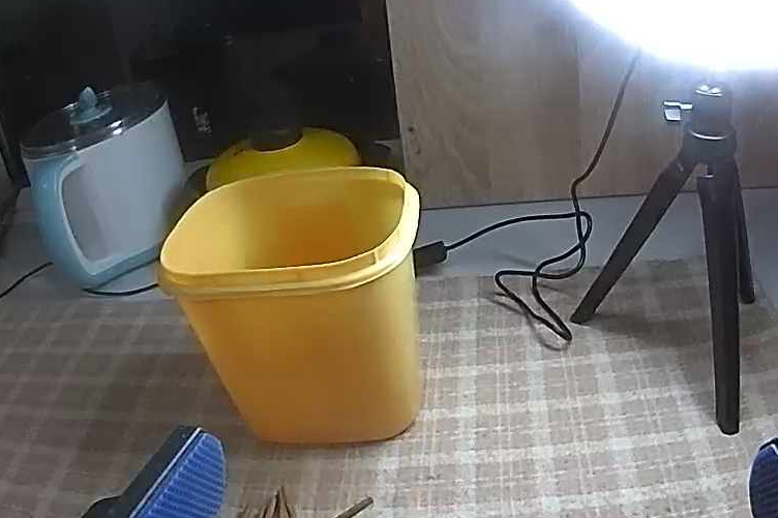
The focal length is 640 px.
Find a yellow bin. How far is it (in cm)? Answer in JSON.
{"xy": [290, 271], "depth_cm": 30.3}
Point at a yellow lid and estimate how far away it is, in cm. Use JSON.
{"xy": [319, 146], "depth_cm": 55.6}
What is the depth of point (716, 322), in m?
0.36
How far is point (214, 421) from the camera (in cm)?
40.6
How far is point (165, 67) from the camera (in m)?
0.68
